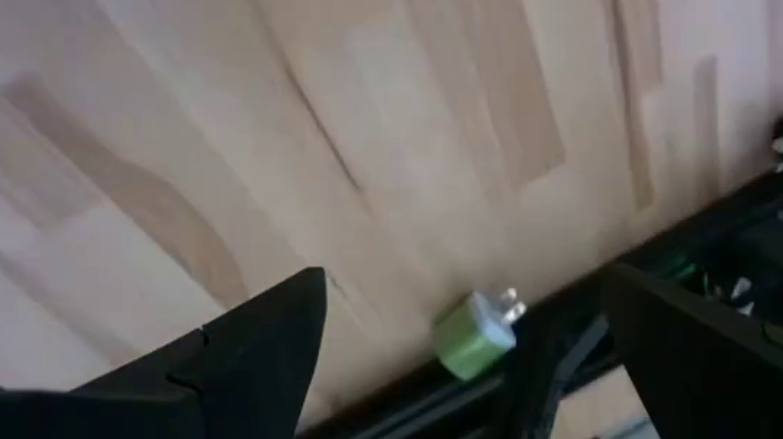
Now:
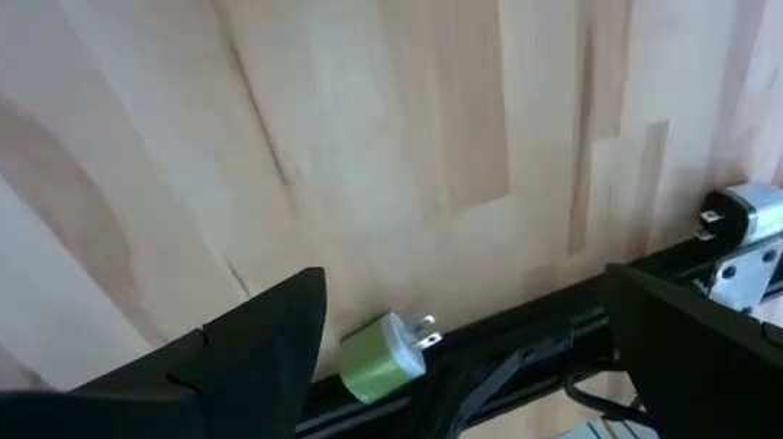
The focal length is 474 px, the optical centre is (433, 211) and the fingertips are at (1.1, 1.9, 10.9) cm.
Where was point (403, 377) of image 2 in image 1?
[496, 351]
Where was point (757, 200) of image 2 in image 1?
out of view
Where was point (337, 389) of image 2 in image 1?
[437, 371]
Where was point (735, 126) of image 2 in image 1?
out of view
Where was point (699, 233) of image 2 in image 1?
[775, 162]
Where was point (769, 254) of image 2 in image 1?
out of view
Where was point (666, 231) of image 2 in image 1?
[738, 167]
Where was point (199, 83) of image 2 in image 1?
[270, 115]
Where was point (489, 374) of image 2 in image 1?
[577, 340]
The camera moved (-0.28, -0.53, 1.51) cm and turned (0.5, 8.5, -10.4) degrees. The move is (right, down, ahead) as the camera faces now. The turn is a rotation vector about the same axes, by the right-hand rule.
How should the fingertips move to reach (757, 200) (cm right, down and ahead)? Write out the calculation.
In image 1: out of view, so can't triangulate
Estimated depth ≈ 26.1 cm
Right of the camera ≈ 18.1 cm
Down from the camera ≈ -0.6 cm
From the fingertips = (right, down, depth) - fingertips = (18.1, -0.6, 26.1) - (1.1, 1.9, 10.9) = (17.0, -2.5, 15.2) cm
Between the fingers? no
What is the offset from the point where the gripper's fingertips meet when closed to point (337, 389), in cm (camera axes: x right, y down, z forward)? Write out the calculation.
In image 1: (437, 371)
Lens distortion: small
Corrected for the turn = (437, 371) rotated by (-0.5, -8.5, 10.4) degrees = (337, 370)
Disparity in y = 370 - 389 = -19 px
Pixels from centre = 370 - 211 = 159 px
Depth = (focal length · move down - pixels from centre · move ahead) / disparity = (474 · (-0.53) - 159 · 1.51) / (-19) = (-251.22 - 240.09) / (-19) = -491.31 / (-19) = 25.9 cm
Right of the camera = (x - centre x) · depth / focal length = (337 - 433) · 25.9 / 474 = -5.2 cm
Down from the camera = (y - centre y) · depth / focal length = (389 - 211) · 25.9 / 474 = 9.7 cm
From the fingertips = (right, down, depth) - fingertips = (-5.2, 9.7, 25.9) - (1.1, 1.9, 10.9) = (-6.3, 7.8, 15.0) cm
Between the fingers? no
